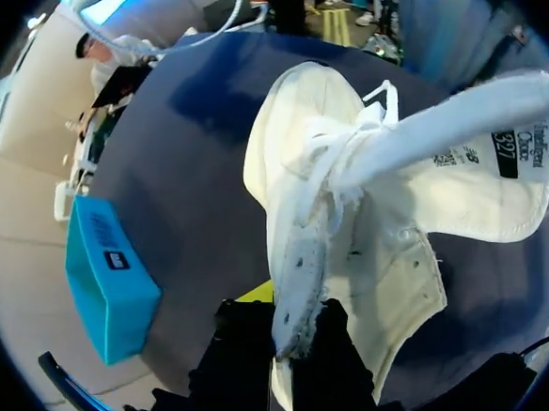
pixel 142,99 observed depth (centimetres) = 51.8
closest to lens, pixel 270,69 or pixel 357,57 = pixel 357,57
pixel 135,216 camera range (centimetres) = 41.0
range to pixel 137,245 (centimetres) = 39.4
